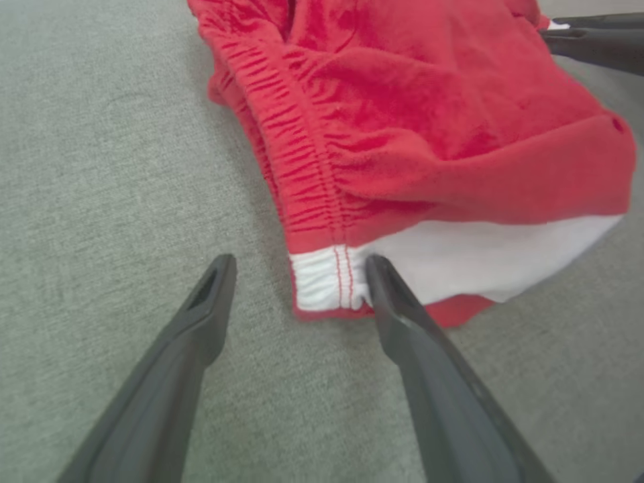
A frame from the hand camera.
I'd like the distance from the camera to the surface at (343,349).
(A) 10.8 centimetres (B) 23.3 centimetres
(A) 10.8 centimetres
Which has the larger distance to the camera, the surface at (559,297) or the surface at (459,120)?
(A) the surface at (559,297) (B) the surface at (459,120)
(A) the surface at (559,297)
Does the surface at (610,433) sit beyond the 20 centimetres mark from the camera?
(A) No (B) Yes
(A) No
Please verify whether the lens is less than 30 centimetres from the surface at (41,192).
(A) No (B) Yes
(B) Yes
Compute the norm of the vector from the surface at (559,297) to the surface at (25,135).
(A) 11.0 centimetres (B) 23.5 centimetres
(B) 23.5 centimetres
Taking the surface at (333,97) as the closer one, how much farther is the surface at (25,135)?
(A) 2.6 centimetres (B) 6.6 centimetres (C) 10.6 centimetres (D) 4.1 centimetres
(A) 2.6 centimetres
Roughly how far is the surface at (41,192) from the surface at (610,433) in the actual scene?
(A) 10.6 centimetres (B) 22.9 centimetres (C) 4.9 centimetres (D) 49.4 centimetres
(B) 22.9 centimetres
